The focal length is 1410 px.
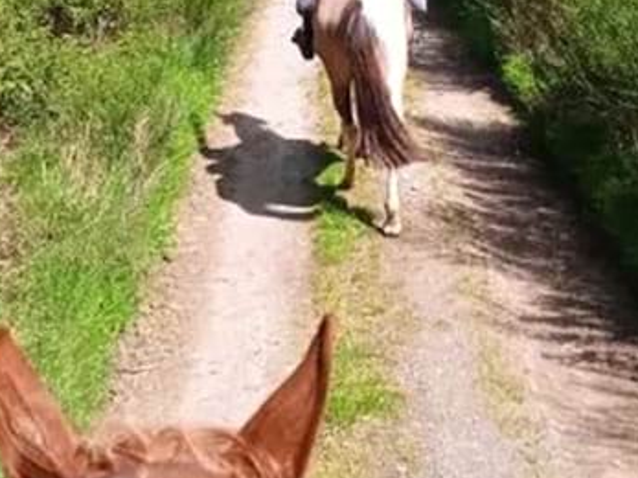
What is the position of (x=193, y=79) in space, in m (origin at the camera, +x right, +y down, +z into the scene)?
(-1.07, -1.36, 12.10)

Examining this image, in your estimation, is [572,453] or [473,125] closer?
[572,453]

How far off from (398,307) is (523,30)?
15.9 ft

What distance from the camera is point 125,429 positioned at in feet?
6.91

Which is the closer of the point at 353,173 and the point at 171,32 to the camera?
the point at 353,173

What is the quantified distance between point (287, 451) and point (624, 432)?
16.1 ft

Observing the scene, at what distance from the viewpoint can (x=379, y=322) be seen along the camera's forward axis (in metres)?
7.89

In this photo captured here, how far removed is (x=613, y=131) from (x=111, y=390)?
4226 millimetres

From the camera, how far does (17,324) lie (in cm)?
661

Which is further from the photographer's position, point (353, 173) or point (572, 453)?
point (353, 173)

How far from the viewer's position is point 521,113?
1200 cm

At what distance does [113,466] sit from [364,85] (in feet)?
23.6

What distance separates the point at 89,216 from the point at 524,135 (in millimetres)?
4642

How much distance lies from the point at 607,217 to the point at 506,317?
1.46 metres

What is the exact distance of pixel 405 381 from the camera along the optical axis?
7.17m

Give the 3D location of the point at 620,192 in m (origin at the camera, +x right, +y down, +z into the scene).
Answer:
(1.96, -0.30, 9.10)

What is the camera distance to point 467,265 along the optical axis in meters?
8.71

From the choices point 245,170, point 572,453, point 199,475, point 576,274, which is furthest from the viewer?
point 245,170

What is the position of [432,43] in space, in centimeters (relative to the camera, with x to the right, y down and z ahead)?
(121, -208, 1496)

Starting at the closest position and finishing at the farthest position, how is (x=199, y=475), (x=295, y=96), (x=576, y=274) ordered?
(x=199, y=475)
(x=576, y=274)
(x=295, y=96)

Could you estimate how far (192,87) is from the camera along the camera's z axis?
11894 mm

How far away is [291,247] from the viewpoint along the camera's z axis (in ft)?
29.7

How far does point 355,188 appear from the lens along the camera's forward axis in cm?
1010
